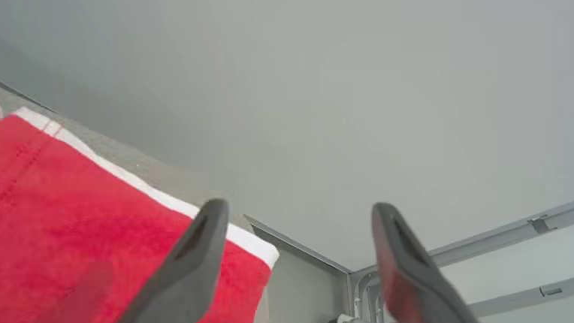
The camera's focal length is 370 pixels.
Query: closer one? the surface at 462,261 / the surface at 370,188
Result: The surface at 370,188
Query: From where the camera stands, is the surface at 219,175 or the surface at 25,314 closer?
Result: The surface at 25,314
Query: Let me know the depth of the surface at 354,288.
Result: 81.3 centimeters
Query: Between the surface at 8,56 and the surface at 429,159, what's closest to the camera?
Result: The surface at 8,56
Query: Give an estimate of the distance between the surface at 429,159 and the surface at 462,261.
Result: 34.1 centimeters
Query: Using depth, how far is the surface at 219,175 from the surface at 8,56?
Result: 32.7 centimeters
